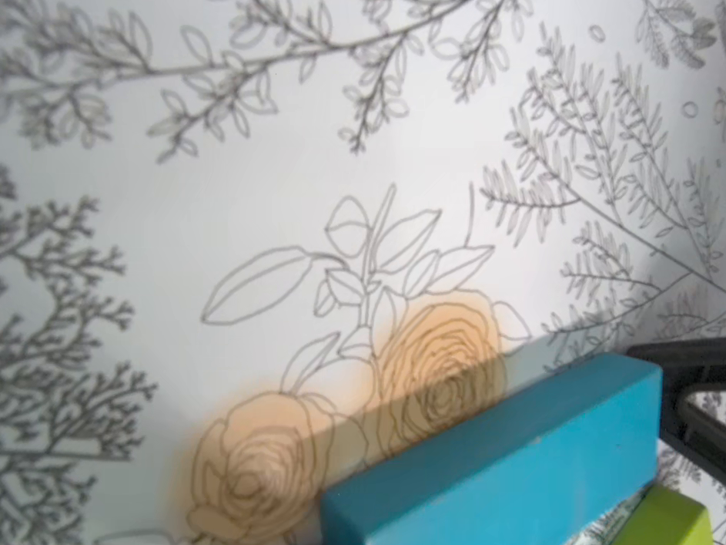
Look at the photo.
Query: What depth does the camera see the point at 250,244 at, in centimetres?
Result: 8.0 centimetres
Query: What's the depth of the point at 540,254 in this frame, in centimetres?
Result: 12.3 centimetres
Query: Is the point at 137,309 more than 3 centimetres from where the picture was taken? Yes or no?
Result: yes
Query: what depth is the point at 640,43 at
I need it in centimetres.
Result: 13.5 centimetres
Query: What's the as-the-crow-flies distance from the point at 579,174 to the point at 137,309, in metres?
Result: 0.103 metres
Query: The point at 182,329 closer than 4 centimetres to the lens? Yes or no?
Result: no
